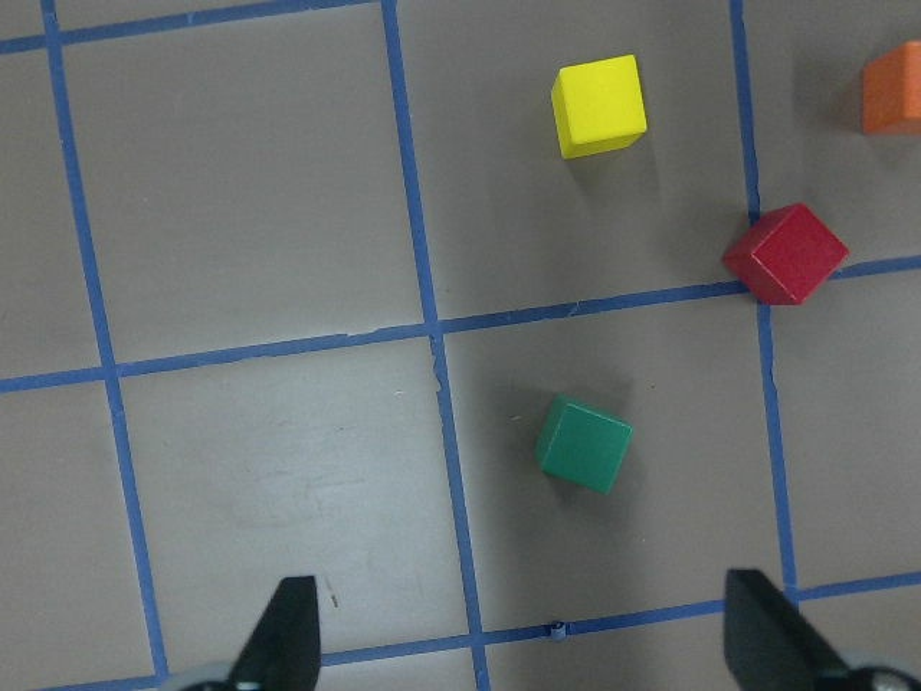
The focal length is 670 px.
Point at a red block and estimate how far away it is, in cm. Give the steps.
Position in the image: (787, 252)
Opposite edges: (755, 224), (817, 287)
Span in pixels = sqrt((817 - 755)**2 + (287 - 224)**2) = 88 px
Actual span ~ 5.9 cm
Distance from the camera = focal length * actual span / span in pixels = 670 * 5.9 / 88 = 44.9 cm
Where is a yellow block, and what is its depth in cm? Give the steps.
Position in the image: (596, 97)
Opposite edges: (555, 115), (643, 98)
Span in pixels = sqrt((643 - 555)**2 + (115 - 98)**2) = 90 px
Actual span ~ 5.7 cm
Distance from the camera = focal length * actual span / span in pixels = 670 * 5.7 / 90 = 42.4 cm
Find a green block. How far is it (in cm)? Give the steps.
Position in the image: (583, 442)
Opposite edges: (543, 430), (621, 460)
Span in pixels = sqrt((621 - 543)**2 + (460 - 430)**2) = 84 px
Actual span ~ 5.5 cm
Distance from the camera = focal length * actual span / span in pixels = 670 * 5.5 / 84 = 43.9 cm
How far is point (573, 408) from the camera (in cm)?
44.1
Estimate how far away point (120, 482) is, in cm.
49.4
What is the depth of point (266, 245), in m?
0.48
